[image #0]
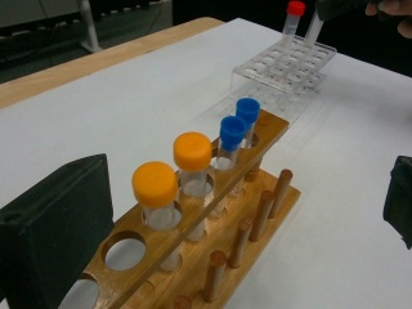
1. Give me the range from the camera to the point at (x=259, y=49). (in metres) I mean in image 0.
0.544 m
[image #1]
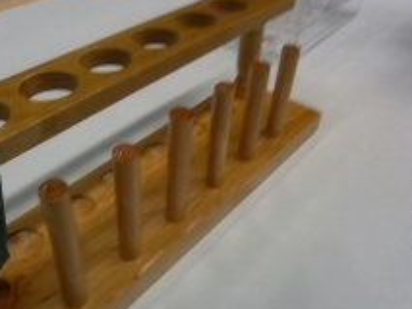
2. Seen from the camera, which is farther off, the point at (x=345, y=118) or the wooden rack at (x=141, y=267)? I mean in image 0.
The point at (x=345, y=118)
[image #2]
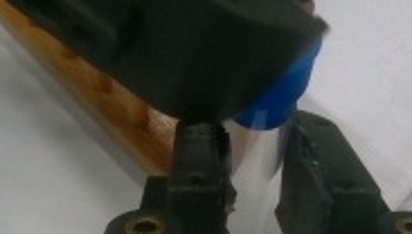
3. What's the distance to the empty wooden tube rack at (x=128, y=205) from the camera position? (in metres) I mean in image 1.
0.159 m
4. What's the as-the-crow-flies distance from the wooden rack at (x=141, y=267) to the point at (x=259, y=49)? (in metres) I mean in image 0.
0.499 m
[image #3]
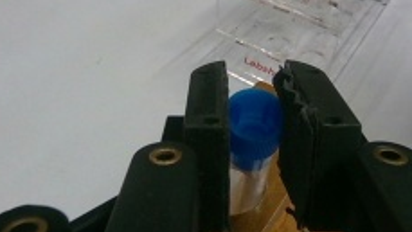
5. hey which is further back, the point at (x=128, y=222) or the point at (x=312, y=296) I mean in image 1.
The point at (x=312, y=296)
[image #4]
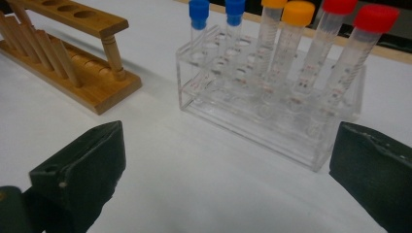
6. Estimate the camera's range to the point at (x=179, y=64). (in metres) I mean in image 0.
0.486 m
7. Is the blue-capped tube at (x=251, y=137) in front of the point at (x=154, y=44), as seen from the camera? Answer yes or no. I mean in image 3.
Yes
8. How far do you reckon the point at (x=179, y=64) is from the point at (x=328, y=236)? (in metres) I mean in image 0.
0.365 m
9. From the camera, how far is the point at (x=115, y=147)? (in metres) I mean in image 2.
0.245 m
